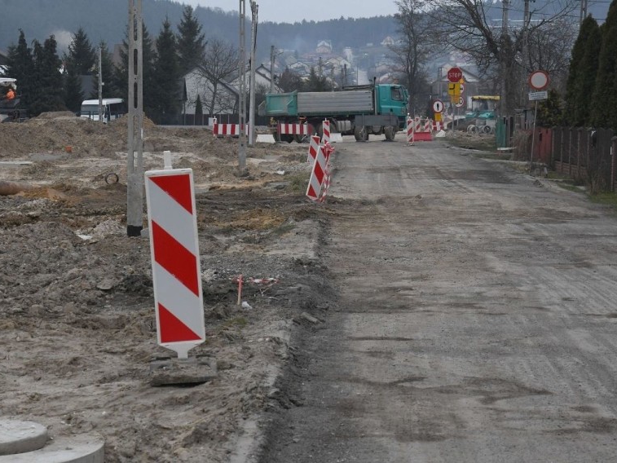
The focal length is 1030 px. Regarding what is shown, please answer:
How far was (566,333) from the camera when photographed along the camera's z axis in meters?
8.31

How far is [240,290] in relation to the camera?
30.7 ft

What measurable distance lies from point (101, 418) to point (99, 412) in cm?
12

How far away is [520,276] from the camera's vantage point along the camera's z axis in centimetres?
1133

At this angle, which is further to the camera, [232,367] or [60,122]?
[60,122]

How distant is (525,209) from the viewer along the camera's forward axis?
1919 centimetres

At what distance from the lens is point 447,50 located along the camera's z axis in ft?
166

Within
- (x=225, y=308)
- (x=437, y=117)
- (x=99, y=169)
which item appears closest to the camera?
(x=225, y=308)

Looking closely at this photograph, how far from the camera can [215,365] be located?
6.70 metres

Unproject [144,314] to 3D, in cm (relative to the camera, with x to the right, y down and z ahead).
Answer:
(-137, 69, 861)

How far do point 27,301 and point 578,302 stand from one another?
5.06 m

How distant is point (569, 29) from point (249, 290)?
168 feet

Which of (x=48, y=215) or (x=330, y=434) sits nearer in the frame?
(x=330, y=434)

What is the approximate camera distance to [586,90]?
1185 inches

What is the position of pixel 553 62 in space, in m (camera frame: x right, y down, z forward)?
(13.87, -9.60, 58.46)

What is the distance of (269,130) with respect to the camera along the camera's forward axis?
66.5m

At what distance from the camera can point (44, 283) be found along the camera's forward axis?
9921mm

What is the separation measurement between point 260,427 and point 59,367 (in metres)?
1.94

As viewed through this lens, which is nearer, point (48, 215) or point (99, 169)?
point (48, 215)

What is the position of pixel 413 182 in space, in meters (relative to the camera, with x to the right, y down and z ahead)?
(2.56, -1.18, 25.09)

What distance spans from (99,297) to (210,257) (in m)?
3.08

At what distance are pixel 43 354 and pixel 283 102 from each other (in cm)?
5237

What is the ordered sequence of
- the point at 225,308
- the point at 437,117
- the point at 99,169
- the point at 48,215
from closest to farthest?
1. the point at 225,308
2. the point at 48,215
3. the point at 99,169
4. the point at 437,117
